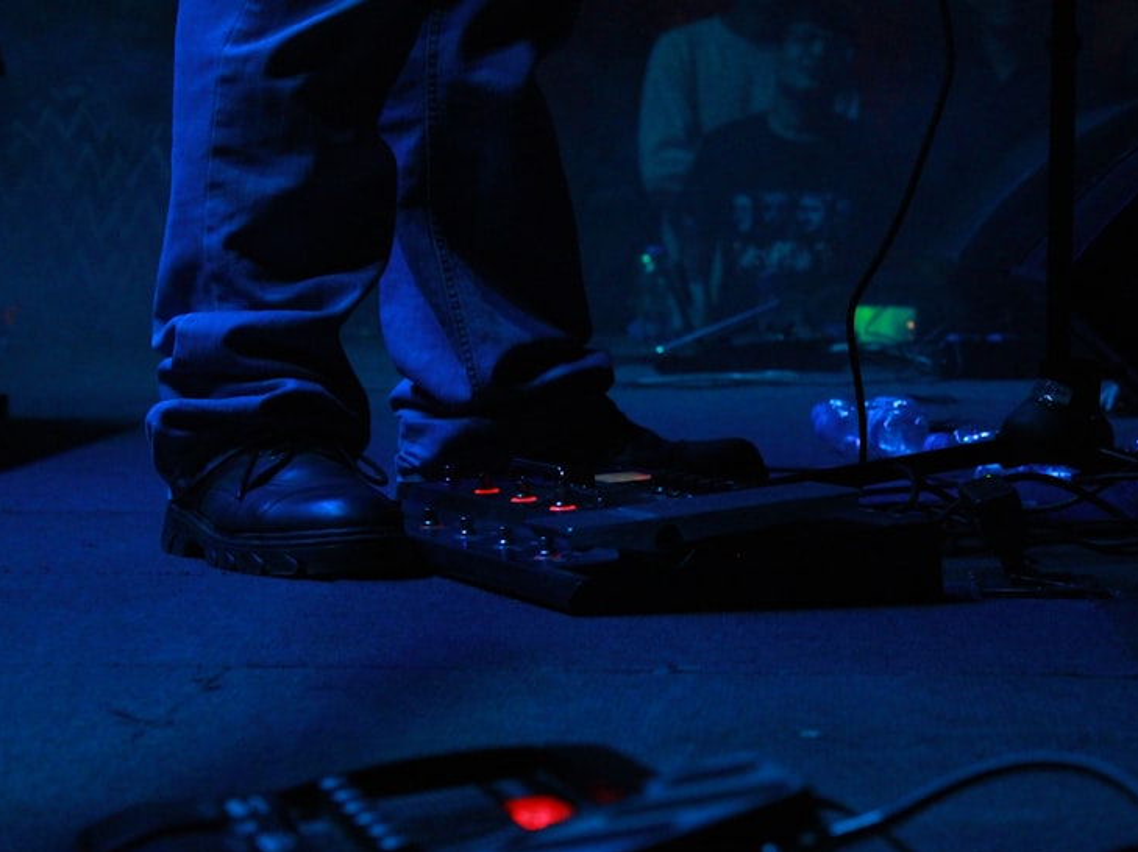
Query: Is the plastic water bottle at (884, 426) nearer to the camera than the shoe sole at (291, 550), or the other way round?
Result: shoe sole
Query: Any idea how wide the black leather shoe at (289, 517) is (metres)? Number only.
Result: 0.12
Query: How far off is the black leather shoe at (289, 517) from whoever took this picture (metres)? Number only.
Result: 2.57
